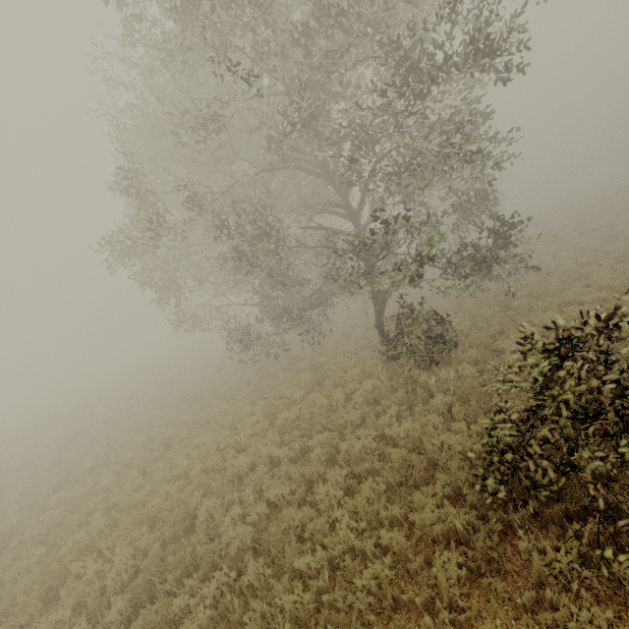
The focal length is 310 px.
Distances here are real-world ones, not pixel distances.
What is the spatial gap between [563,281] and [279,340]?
527 inches

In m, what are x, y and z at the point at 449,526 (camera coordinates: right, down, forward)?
(2.26, 3.54, 5.25)

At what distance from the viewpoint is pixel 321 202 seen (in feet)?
46.1

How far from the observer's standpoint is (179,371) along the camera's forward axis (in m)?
24.2

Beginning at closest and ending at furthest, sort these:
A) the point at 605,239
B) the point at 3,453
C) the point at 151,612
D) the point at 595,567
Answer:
the point at 595,567
the point at 151,612
the point at 605,239
the point at 3,453

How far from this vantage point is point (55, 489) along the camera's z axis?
40.8ft

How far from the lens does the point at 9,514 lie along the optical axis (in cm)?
1145

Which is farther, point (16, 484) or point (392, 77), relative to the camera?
point (16, 484)

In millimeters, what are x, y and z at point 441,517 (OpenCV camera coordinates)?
(2178, 3474, 5383)

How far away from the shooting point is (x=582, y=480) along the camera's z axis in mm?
4855

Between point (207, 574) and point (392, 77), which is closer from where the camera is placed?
point (207, 574)

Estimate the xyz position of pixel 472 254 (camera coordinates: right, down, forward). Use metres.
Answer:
(5.44, -2.08, 10.84)

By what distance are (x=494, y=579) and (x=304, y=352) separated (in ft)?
46.7

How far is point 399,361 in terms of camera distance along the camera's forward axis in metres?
11.7

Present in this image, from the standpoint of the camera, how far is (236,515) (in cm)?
700

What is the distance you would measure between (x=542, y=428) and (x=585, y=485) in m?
1.56

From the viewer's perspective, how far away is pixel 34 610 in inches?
264

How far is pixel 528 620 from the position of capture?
153 inches

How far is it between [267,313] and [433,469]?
37.5ft

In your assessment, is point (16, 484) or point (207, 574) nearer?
point (207, 574)

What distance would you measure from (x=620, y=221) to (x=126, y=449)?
30.7m

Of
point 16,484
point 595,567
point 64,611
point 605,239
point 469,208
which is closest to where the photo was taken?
point 595,567
